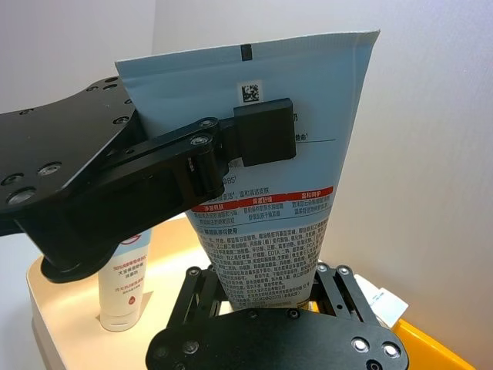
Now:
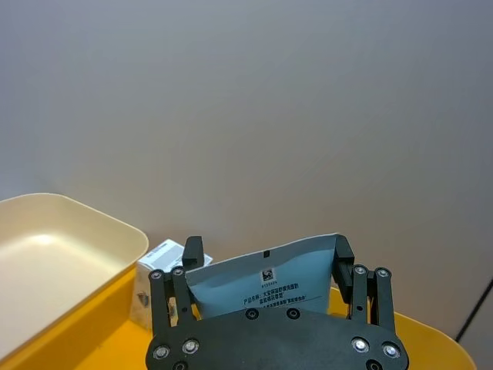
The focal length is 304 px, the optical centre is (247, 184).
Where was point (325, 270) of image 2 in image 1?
moved
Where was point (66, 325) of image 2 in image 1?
hidden
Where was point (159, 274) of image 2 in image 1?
on the gripper
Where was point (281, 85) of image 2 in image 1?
out of view
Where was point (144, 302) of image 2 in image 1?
hidden
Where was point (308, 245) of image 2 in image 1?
moved
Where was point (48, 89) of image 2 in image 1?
hidden
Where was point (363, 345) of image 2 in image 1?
on the gripper
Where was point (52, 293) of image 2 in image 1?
hidden
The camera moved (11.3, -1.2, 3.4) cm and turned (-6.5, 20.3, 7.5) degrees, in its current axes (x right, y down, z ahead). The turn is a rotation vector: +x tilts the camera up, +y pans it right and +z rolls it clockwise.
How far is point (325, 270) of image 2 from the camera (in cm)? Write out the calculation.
Match in image 1: it moved, so can't triangulate
Estimated depth ≈ 15.3 cm
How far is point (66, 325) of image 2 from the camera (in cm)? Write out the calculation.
Match in image 1: hidden, so can't triangulate
Estimated depth ≈ 29.6 cm
